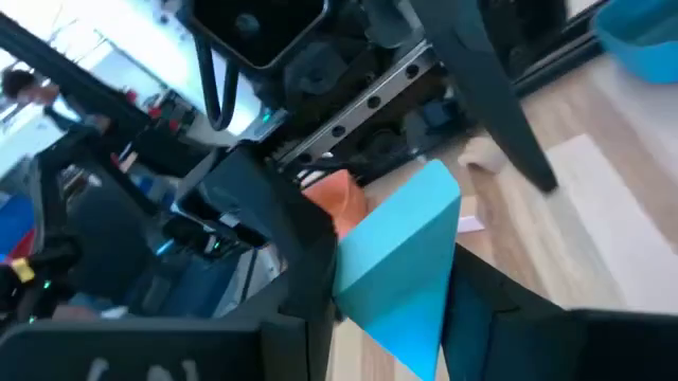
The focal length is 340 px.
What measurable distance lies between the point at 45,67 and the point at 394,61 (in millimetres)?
557

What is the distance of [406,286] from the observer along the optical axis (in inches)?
3.31

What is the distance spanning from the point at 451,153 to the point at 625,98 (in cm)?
20.1

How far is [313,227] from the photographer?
13.0 cm

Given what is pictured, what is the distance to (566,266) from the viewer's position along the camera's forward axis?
0.308m

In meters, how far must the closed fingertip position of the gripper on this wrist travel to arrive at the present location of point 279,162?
0.071

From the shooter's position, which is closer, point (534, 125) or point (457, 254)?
point (457, 254)

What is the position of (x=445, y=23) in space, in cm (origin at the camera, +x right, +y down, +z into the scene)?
(3.4, -5.6, 11.3)

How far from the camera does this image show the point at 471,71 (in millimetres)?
106

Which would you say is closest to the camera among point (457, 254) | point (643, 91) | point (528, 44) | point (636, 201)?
point (457, 254)

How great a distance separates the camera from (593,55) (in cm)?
41.8

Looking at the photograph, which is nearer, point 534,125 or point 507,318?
point 507,318

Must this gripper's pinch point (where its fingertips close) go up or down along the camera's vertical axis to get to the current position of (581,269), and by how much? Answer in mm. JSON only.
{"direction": "down", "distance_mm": 49}

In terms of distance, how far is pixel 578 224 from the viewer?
0.320 metres

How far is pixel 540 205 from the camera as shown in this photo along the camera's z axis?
1.174ft

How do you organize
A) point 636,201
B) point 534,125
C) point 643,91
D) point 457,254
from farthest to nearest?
point 534,125 → point 643,91 → point 636,201 → point 457,254

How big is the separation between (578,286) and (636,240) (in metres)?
0.059

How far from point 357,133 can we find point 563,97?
14.72 inches

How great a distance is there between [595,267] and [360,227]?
0.294 metres

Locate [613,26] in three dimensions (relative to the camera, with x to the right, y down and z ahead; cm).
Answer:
(31.1, -19.0, 38.9)

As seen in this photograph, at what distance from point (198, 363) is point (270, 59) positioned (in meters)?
0.131

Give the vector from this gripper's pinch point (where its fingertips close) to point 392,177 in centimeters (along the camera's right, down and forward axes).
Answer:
(7.1, -4.4, 45.0)

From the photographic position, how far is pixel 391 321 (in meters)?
0.087

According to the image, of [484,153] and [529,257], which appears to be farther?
[484,153]

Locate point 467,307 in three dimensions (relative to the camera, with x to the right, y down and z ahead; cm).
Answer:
(2.7, 2.4, 7.3)

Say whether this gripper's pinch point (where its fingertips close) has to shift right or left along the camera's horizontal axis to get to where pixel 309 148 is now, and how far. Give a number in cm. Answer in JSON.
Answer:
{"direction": "left", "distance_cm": 2.6}

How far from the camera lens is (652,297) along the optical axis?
255mm
